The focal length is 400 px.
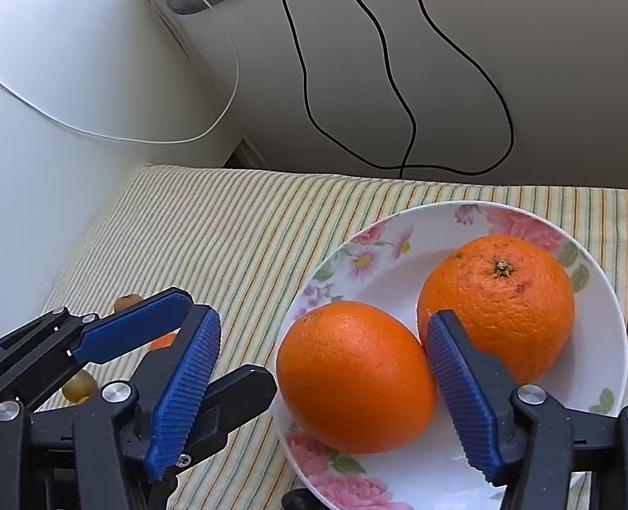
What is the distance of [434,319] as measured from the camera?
0.112 meters

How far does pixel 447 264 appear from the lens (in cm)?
17.0

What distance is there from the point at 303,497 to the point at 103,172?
435 mm

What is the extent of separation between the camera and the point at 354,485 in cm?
16.2

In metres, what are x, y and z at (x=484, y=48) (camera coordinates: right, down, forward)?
(0.159, -0.188, 0.309)

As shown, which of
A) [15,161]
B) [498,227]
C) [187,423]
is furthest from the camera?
[15,161]

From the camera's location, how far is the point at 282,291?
272 millimetres

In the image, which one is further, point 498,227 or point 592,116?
point 592,116

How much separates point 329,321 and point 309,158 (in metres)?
0.434

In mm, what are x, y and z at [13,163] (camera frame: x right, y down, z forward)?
(-337, -92, 342)

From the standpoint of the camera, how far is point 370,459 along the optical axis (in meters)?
0.175

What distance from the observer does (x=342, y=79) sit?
398mm

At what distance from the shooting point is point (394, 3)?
296mm

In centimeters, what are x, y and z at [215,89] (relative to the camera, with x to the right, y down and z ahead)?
(-14.5, -23.9, 53.2)

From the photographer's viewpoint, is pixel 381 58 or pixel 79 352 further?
pixel 381 58

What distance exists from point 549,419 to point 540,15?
33.2cm

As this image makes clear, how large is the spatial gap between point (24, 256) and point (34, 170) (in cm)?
9.9

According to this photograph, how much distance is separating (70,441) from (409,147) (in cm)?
45.1

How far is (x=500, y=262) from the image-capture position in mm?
152

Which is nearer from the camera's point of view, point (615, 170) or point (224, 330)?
point (224, 330)

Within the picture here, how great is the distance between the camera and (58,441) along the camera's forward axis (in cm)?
6.6

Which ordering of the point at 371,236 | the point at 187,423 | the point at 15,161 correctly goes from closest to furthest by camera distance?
1. the point at 187,423
2. the point at 371,236
3. the point at 15,161

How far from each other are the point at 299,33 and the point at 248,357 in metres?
0.319
